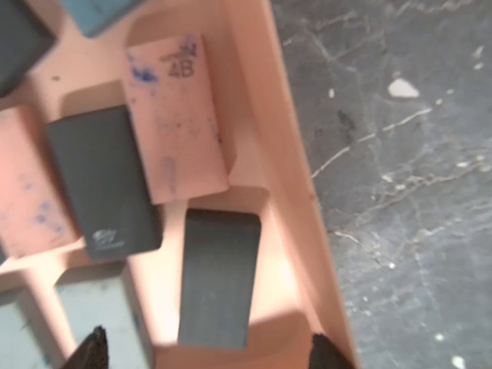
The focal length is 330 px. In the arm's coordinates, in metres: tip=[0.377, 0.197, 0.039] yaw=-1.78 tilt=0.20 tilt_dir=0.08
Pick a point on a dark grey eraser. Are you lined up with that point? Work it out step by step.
Dark grey eraser: at (216, 280)
Where the gripper would land: (219, 293)
Offset right in the picture ≈ -0.001 m
Offset up in the picture ≈ 0.005 m
Picture right, in the arm's axes = (cos(yaw), sin(yaw)) = (cos(-1.78), sin(-1.78)) = (-0.208, -0.978)
Picture up, in the arm's axes = (-sin(yaw), cos(yaw)) = (0.978, -0.208)
Move = offset right × picture right + offset up × picture up = -0.001 × (-0.208, -0.978) + 0.005 × (0.978, -0.208) = (0.005, 0.000) m
Target = tip + move = (0.377, 0.197) + (0.005, 0.000) = (0.382, 0.197) m
Distance to move = √(0.005² + 0.000²) = 0.005 m
Lined up (within 0.02 m)? 0.005 < 0.02, so yes
